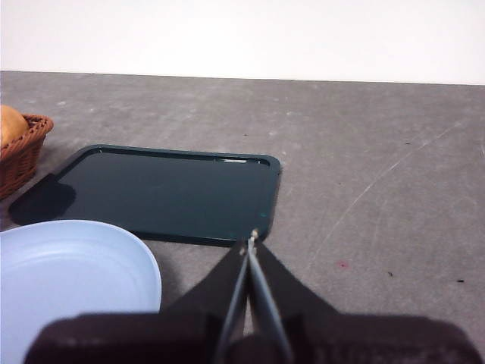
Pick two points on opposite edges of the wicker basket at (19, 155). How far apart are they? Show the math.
Physical size ≈ 10.4 cm
Edges: (3, 198), (35, 115)
Apparent size = √((35 - 3)² + (198 - 115)²) = 89 px
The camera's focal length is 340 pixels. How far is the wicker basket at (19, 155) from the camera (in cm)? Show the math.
Distance from the camera = focal length × physical size / apparent size = 340 × 10.4 / 89 = 39.7 cm
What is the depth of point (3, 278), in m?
0.282
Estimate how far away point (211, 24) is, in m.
0.710
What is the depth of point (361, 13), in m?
0.652
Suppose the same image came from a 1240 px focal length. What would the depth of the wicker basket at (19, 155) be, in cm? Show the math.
Distance from the camera = focal length × physical size / apparent size = 1240 × 10.4 / 89 = 144.9 cm
